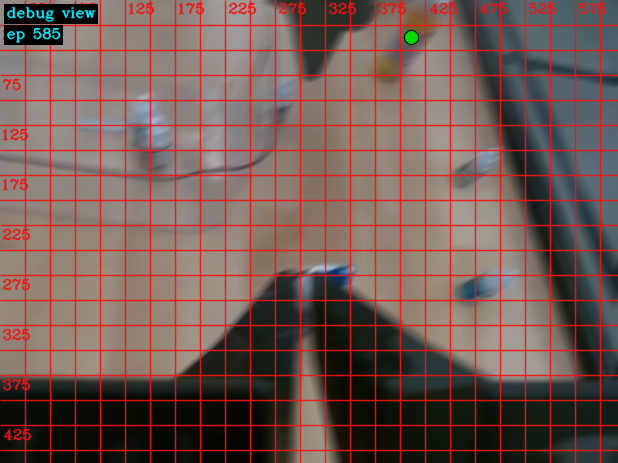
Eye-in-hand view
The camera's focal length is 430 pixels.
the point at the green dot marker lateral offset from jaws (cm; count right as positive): 14.3
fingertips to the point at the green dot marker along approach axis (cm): 36.0
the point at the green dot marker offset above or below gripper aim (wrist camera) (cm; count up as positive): 8.3
